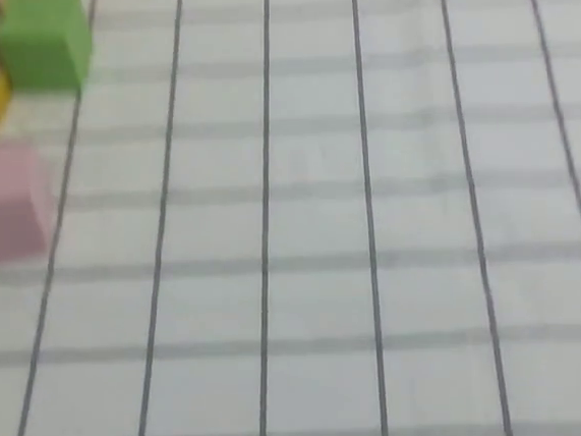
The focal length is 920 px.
How far from the camera would you say the pink cube is? (Unit: centimeters) Leave out the unit.
39.1

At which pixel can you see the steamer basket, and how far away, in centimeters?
Not in this picture

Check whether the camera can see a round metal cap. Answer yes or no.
No

